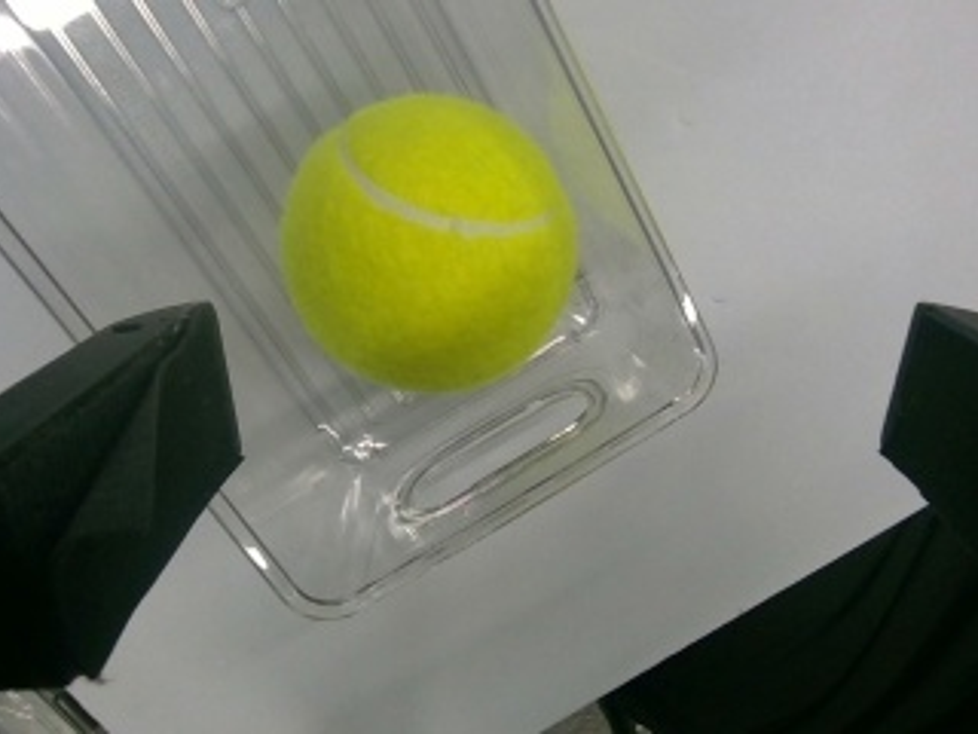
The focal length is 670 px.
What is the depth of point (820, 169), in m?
0.208
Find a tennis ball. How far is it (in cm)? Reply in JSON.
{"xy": [429, 221], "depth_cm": 12.3}
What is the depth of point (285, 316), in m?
0.188
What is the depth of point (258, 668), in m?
0.214
